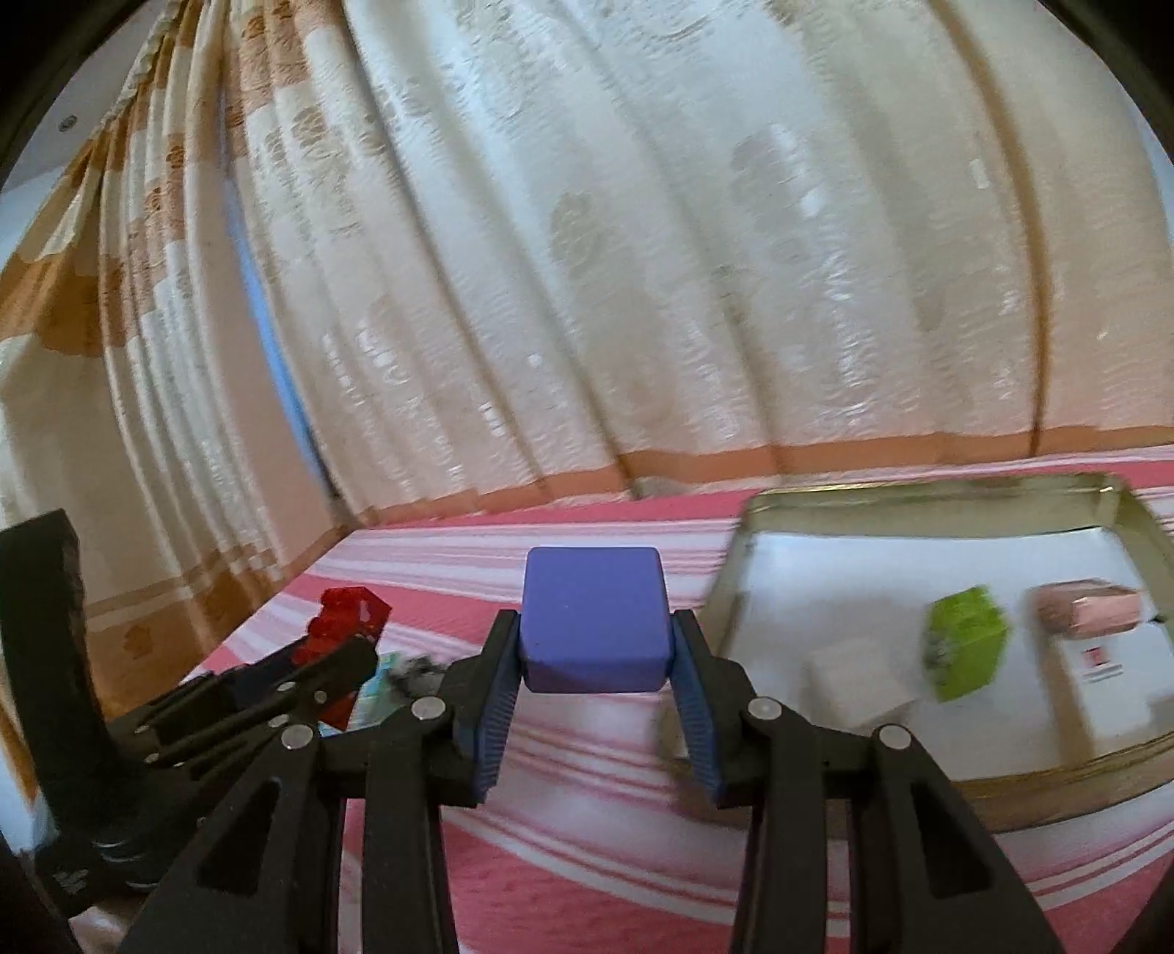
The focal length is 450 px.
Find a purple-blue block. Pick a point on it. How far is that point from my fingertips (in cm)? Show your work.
Where the fingertips would meet: pixel (595, 628), depth ≈ 12.9 cm
Purple-blue block: pixel (596, 630), depth ≈ 11.0 cm
Ahead = object depth − fingertip depth = 11.0 − 12.9 = -1.9 cm
Right of the fingertips ≈ 0.0 cm
Down from the fingertips ≈ -0.5 cm
Distance = √(ahead² + right² + down²) = √((-1.9)² + 0.0² + (-0.5)²) = 2.0 cm
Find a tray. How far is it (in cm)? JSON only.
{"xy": [858, 558], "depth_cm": 25.3}
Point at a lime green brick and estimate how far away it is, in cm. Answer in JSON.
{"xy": [968, 630], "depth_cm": 13.5}
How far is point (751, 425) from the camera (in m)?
0.38
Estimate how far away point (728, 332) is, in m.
0.34
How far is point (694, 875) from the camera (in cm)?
13.1
